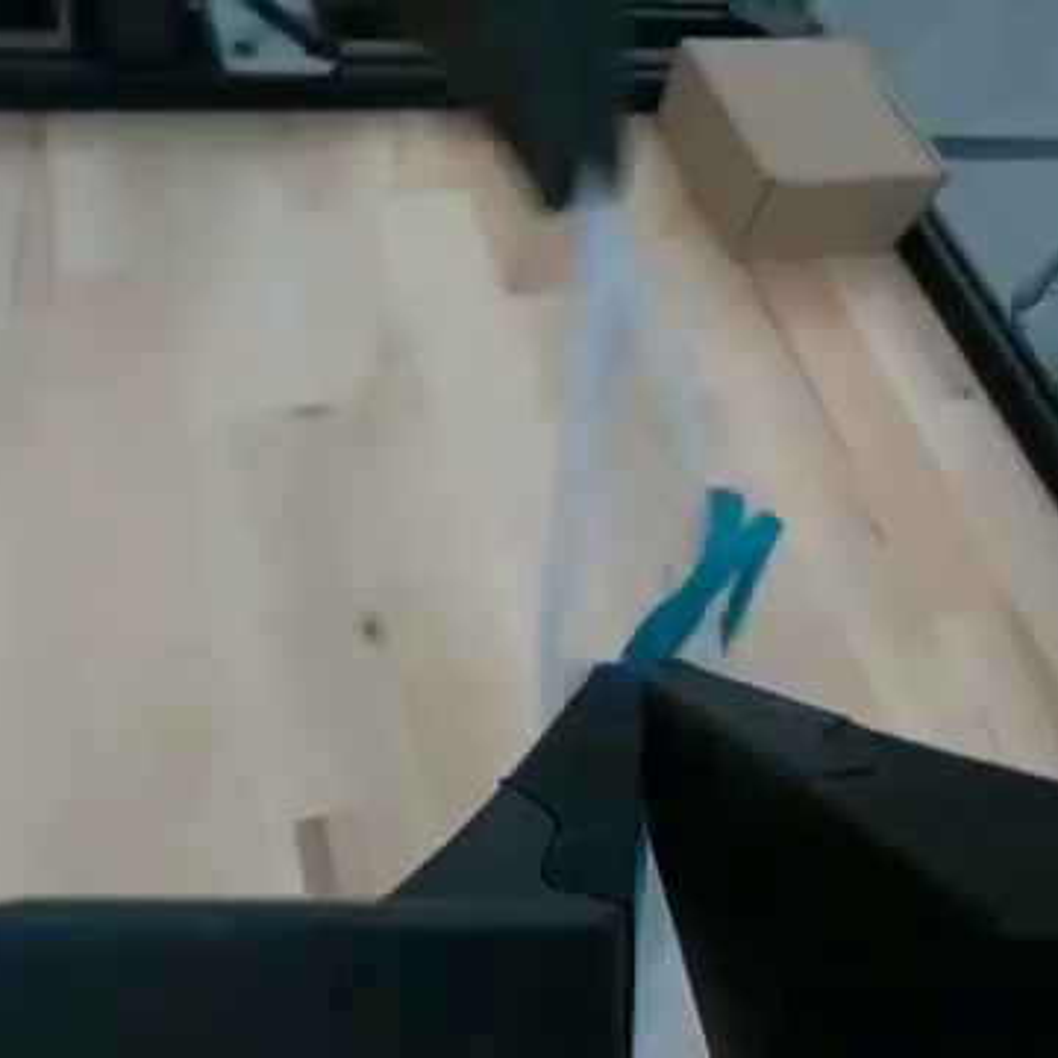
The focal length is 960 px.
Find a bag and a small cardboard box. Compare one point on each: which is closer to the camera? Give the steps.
Bag: pixel (601, 442), depth ≈ 39.6 cm
Small cardboard box: pixel (794, 148), depth ≈ 45.1 cm
Depths: 39.6 < 45.1
Closer to the camera: bag
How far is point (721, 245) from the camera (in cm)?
47.6
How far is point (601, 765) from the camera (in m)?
0.078
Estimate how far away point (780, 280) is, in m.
0.475
